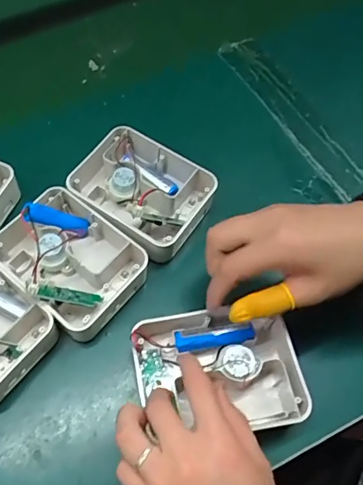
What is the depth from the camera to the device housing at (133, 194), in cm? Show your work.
Edges: (97, 145), (194, 229)
Actual size across the line of sight ≈ 13.3 cm
Size in the image = sqrt((194 - 97)^2 + (229 - 145)^2) = 128 px
Focal length ≈ 440 px
Depth = focal length * actual size / size in the image = 440 * 13.3 / 128 = 45.7 cm
